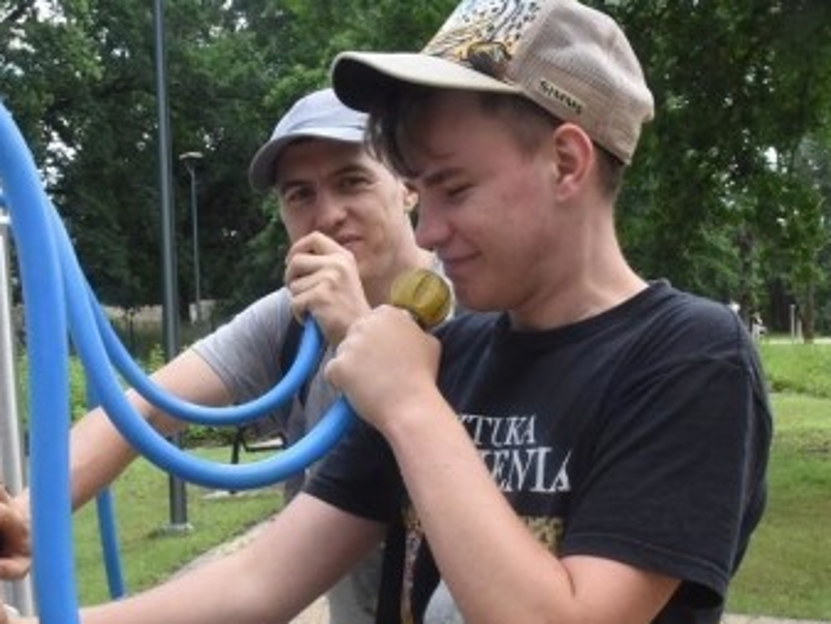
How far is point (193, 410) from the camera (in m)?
1.75
